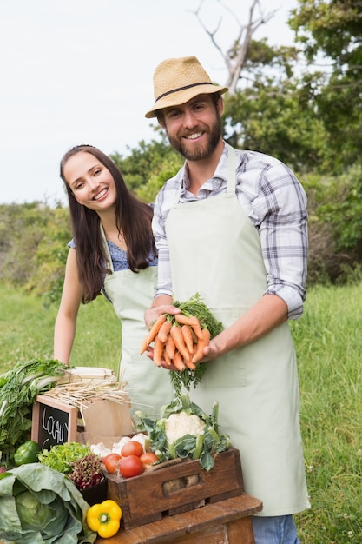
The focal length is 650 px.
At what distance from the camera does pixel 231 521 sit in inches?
83.2

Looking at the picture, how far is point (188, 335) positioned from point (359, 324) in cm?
411

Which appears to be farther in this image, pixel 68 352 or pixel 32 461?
pixel 68 352

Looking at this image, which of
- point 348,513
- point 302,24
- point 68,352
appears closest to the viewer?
point 68,352

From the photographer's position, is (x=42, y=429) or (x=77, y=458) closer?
(x=77, y=458)

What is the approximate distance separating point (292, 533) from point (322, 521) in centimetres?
169

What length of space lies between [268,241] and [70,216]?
54.9 inches

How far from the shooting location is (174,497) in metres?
2.08

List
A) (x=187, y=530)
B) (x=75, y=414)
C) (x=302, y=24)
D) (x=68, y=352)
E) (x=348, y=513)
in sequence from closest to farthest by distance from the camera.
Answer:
(x=187, y=530) → (x=75, y=414) → (x=68, y=352) → (x=348, y=513) → (x=302, y=24)

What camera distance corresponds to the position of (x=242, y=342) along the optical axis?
7.57 feet

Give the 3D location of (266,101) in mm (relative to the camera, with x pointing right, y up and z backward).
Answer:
(2593, 5146, -19750)

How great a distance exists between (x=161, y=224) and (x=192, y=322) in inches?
26.4

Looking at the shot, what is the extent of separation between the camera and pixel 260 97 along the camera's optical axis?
63.9ft

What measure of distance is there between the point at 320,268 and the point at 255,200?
8352mm

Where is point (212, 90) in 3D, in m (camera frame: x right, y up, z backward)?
(0.12, 0.69, -2.48)

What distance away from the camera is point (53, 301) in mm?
13094

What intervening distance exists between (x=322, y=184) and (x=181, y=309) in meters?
10.0

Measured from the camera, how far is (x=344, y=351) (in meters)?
5.64

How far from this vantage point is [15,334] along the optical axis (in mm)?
11164

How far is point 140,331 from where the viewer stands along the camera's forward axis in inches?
131

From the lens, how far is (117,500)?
2039 mm

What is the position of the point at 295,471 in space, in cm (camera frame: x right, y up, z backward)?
(43, -75, -246)

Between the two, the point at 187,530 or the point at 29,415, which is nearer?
the point at 187,530
